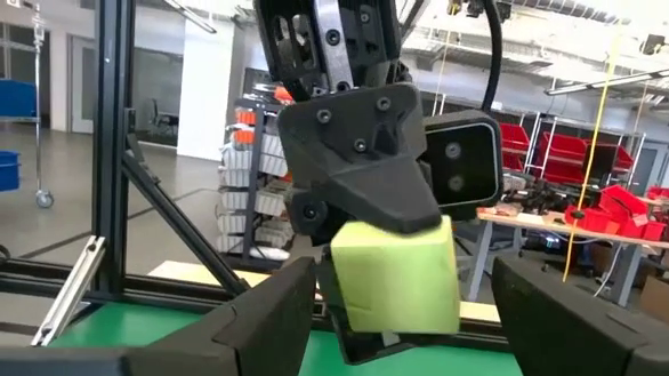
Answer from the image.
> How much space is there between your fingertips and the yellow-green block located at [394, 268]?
Around 0.5 in
